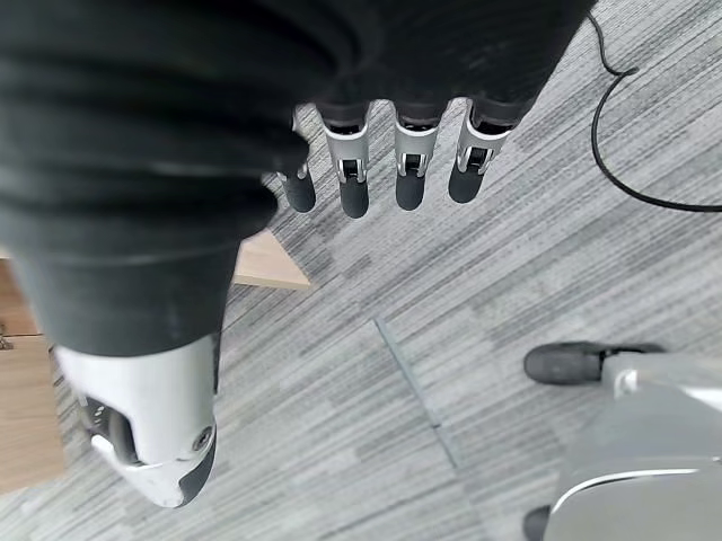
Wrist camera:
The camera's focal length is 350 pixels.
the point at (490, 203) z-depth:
59 cm
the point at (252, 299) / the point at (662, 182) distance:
76 cm
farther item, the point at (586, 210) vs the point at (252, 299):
the point at (252, 299)
